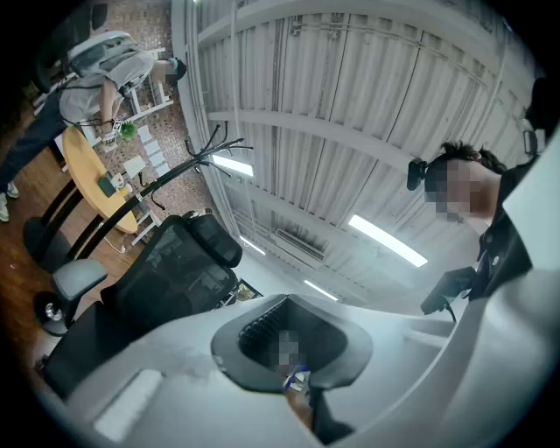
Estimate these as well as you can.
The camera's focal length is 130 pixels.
[request] Looking at this photo, what's the depth of the spot at (257,216)?
[reply] around 12 ft
[request] What's the camera's distance to the spot at (360,160)?
[reply] around 5 ft
[request] how far away is the spot at (244,233) from the camera in this shot
[reply] around 14 ft
